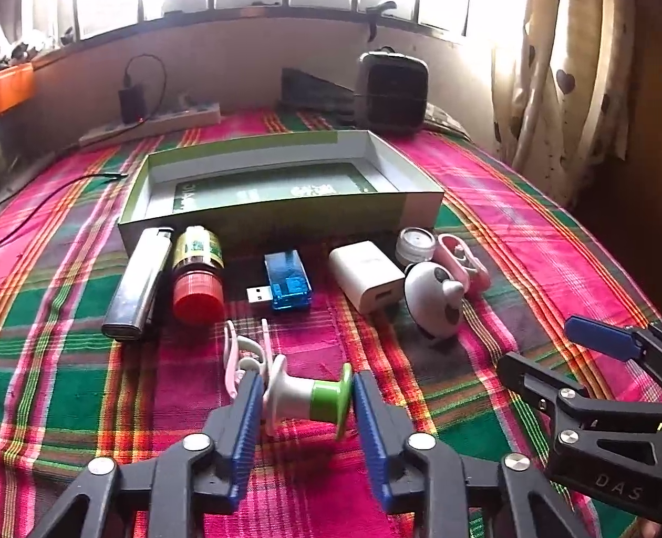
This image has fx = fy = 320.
Prompt: Which is at less depth: the red-capped bottle near (198,276) or pixel (95,163)? Answer in JSON.
Response: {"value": "red-capped bottle near (198,276)"}

Prompt: Could you check which is nearer to the camera, the open green box near (280,213) or the white charger near (366,273)? Answer in JSON.
Response: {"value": "white charger"}

Prompt: In three-dimensional space, how far apart are the small jar near (416,244) and the blue USB stick near (288,284) in m? Round it. Answer in JSON.
Response: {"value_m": 0.09}

Prompt: Is the silver lighter near (138,281) at a shallower depth than the small jar near (416,244)? Answer in JSON.
Response: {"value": true}

